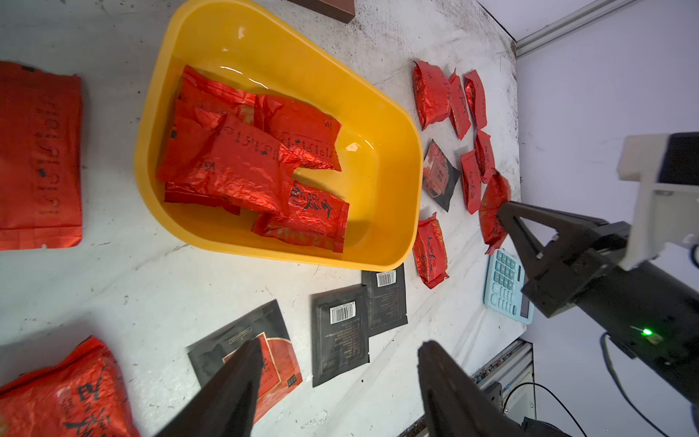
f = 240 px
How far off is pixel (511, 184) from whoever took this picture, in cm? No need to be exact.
61 centimetres
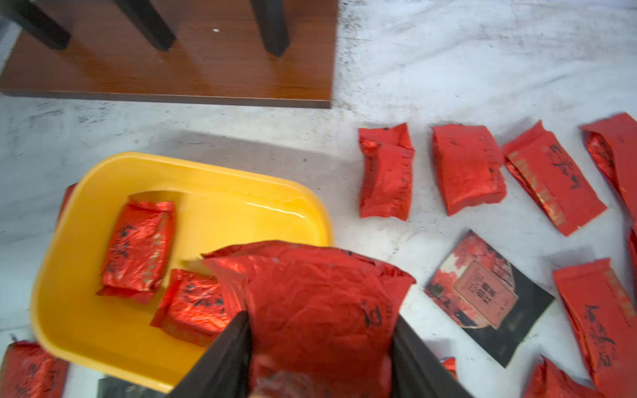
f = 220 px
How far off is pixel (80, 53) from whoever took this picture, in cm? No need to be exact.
31 centimetres
